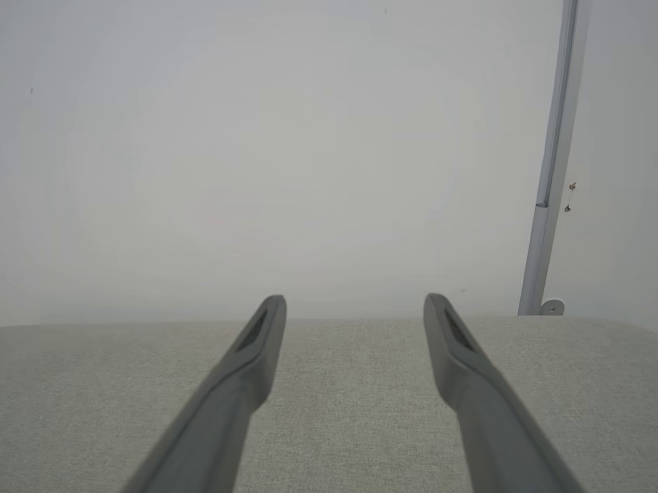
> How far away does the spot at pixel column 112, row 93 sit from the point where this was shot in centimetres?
Approx. 51.0 centimetres
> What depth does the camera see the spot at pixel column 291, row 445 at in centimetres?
Approx. 28.4 centimetres
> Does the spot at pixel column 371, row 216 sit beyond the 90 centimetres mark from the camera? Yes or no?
No
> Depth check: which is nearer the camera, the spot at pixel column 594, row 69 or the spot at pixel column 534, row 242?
The spot at pixel column 594, row 69
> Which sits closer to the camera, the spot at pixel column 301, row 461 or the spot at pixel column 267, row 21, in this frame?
The spot at pixel column 301, row 461
